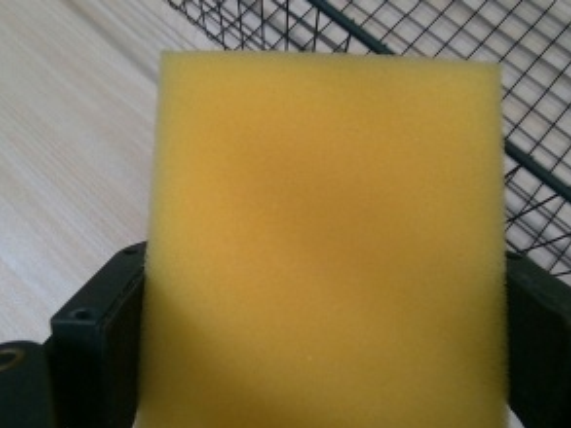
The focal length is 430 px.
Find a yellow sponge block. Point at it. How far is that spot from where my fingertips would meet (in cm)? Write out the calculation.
Where the fingertips would meet: pixel (305, 257), depth: about 11.2 cm
Yellow sponge block: pixel (322, 349), depth: about 7.3 cm
Ahead = object depth - fingertip depth = 7.3 - 11.2 = -3.9 cm
Right of the fingertips: about 0.0 cm
Down from the fingertips: about 1.3 cm
Total distance = sqrt(ahead^2 + right^2 + down^2) = sqrt((-3.9)^2 + 0.0^2 + 1.3^2) = 4.1 cm
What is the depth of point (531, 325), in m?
0.072
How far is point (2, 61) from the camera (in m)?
0.217
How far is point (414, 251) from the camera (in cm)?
7.4
